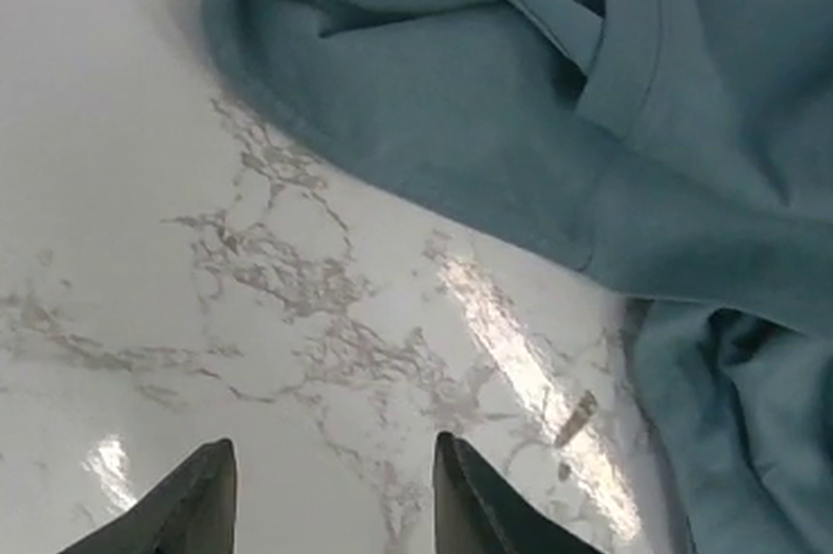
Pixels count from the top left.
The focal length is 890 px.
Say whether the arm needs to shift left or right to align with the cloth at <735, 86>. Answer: Right
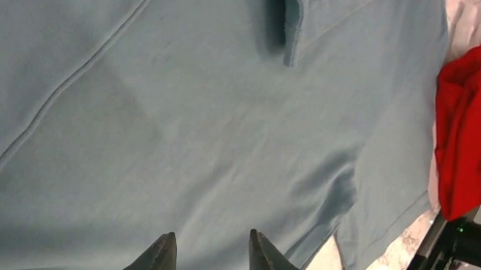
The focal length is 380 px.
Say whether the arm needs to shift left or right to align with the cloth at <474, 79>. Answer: Right
